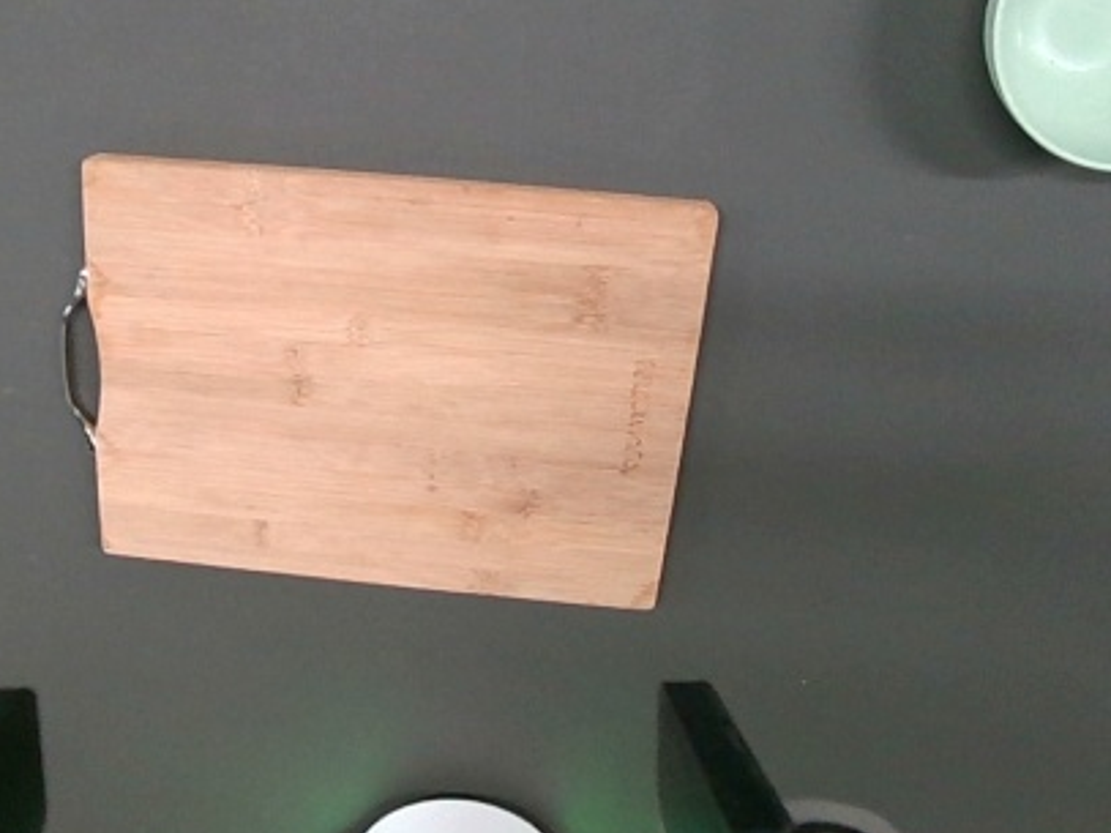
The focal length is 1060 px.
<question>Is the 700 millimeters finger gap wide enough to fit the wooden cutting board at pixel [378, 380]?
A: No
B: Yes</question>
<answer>B: Yes</answer>
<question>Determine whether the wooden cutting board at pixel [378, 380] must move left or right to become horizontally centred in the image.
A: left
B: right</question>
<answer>B: right</answer>
